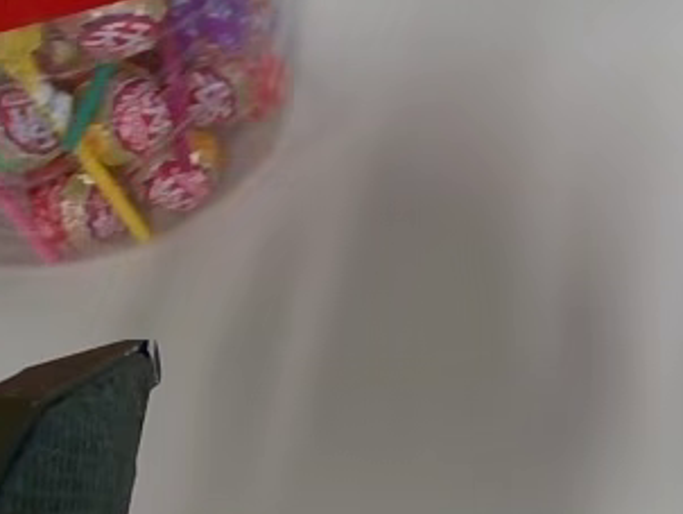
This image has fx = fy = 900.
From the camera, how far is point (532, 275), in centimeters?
Around 19 centimeters.
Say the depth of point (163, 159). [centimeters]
It's roughly 19 centimeters from the lens.
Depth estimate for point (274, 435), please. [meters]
It's about 0.18 meters away.
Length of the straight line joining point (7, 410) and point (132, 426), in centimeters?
2 centimeters
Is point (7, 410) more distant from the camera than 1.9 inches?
Yes
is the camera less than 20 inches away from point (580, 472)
Yes
